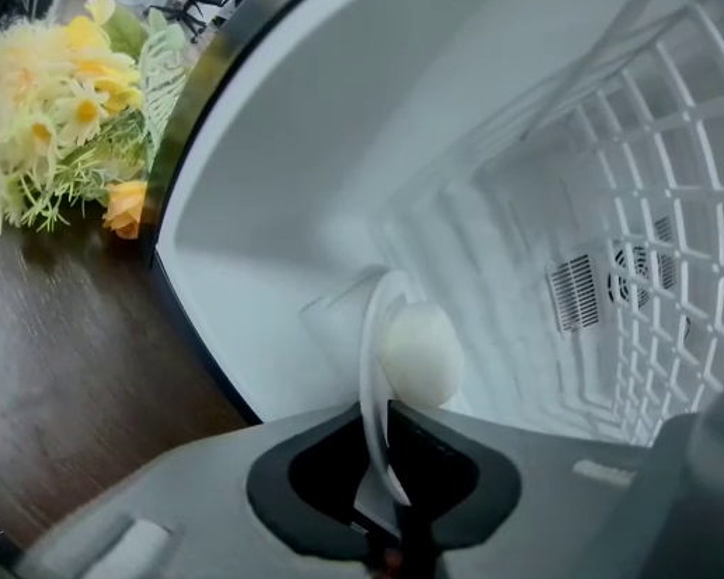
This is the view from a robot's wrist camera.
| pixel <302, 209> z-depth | 4 in. |
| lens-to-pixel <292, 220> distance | 4 in. |
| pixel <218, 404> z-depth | 4 in. |
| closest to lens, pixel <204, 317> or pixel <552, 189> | Pixel <204, 317>. |
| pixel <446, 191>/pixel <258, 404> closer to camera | Pixel <258, 404>. |
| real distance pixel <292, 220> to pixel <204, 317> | 2 in. |
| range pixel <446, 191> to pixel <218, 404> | 10 in. |
